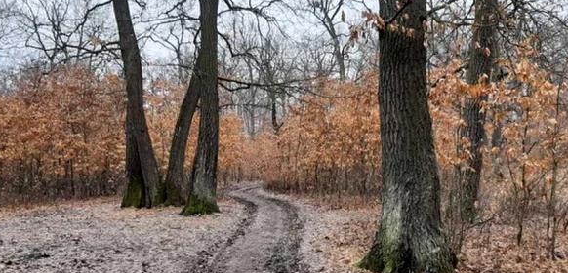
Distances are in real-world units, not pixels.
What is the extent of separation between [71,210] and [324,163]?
9.31 m

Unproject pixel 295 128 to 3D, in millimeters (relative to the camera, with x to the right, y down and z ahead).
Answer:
(498, -366, 19793)

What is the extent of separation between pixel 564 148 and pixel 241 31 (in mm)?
10501

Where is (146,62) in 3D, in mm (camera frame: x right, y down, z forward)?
(-4062, -2183, 13278)

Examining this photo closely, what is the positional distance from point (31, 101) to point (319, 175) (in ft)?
40.0

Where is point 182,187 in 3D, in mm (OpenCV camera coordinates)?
(-3255, 1652, 14449)

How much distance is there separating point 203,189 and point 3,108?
9.27m

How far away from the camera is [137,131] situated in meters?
13.9

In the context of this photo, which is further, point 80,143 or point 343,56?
point 80,143

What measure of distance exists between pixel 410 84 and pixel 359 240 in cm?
367

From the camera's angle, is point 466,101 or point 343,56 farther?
point 466,101

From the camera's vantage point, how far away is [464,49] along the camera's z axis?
871cm

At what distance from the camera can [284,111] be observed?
26.5 meters

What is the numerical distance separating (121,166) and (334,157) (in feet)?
31.4

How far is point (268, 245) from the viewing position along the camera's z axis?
8548mm

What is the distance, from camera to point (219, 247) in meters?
8.35

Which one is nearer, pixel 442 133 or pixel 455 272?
pixel 455 272

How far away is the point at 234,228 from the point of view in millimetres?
10296

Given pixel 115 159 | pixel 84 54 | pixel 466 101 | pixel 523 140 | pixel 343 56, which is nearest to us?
pixel 343 56

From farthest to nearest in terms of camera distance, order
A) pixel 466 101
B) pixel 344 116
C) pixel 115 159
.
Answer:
pixel 115 159
pixel 344 116
pixel 466 101

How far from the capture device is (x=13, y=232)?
976 centimetres

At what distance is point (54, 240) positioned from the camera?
8685 millimetres

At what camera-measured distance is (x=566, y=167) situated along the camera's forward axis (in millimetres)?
8233
